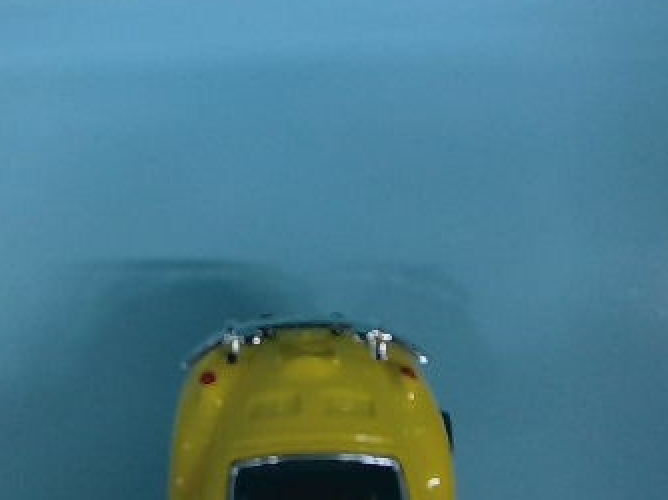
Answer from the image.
the spot at pixel (525,443) camera depth = 197mm.
depth of the spot at pixel (73,5) = 190mm.
the spot at pixel (279,221) camera depth = 193mm.
the spot at pixel (557,367) camera distance = 196mm.
camera-to-spot at pixel (461,453) distance = 197mm.
line length the spot at pixel (251,261) to the spot at pixel (525,443) = 67mm.
